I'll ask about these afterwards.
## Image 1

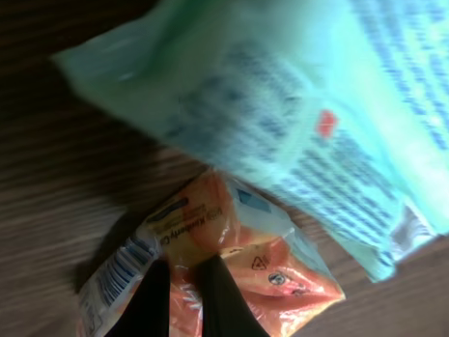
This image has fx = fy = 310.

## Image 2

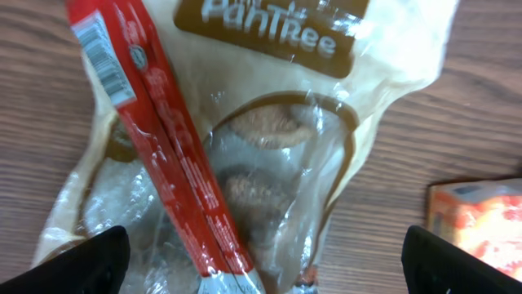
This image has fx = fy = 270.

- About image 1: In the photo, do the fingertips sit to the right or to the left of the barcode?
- right
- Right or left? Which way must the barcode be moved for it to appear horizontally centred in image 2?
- right
